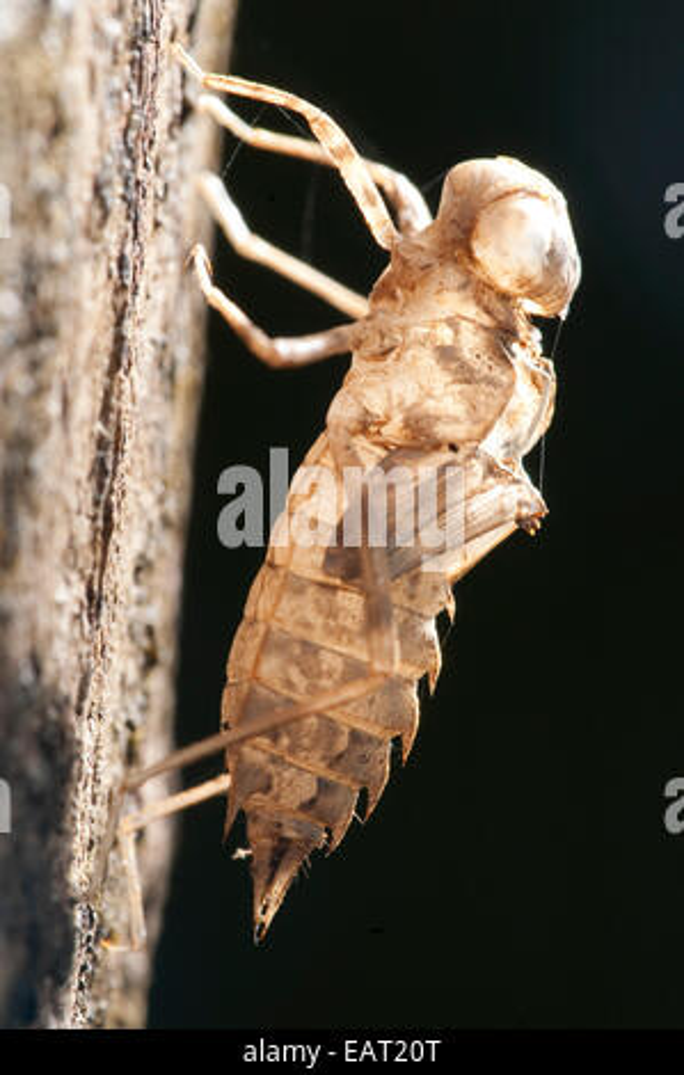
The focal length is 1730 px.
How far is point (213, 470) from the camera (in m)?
0.082
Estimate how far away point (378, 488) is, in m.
0.063
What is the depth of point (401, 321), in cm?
6.5
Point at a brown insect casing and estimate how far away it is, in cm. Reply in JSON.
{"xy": [312, 595], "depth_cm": 6.2}
